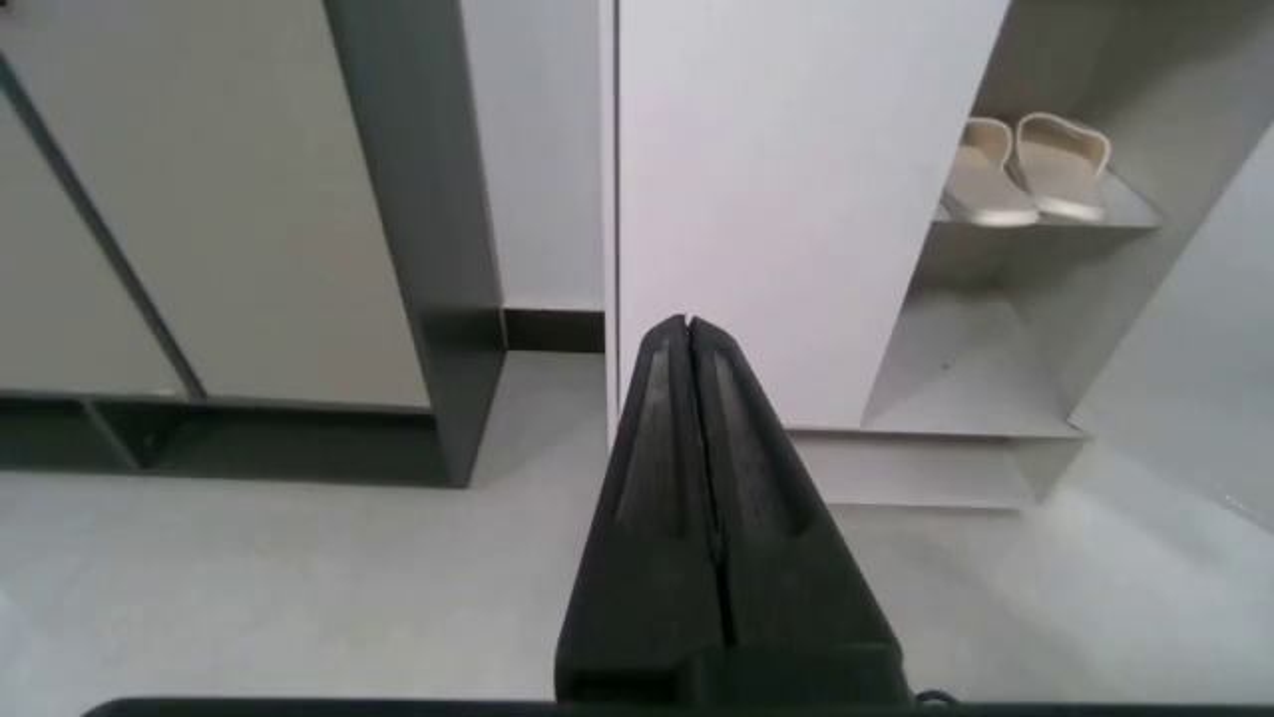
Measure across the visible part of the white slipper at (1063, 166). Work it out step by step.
Actual size ≈ 7.7 cm
Opposite edges: (1015, 158), (1101, 173)
Size in the image = sqrt((1101 - 1015)^2 + (173 - 158)^2) = 87 px
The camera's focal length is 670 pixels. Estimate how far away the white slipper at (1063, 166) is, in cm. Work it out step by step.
Distance from the camera = focal length * actual size / size in the image = 670 * 7.7 / 87 = 59.3 cm
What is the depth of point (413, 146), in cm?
56.9
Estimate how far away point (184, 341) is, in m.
0.641
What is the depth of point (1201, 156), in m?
0.541
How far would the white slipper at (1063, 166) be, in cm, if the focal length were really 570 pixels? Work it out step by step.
Distance from the camera = focal length * actual size / size in the image = 570 * 7.7 / 87 = 50.4 cm
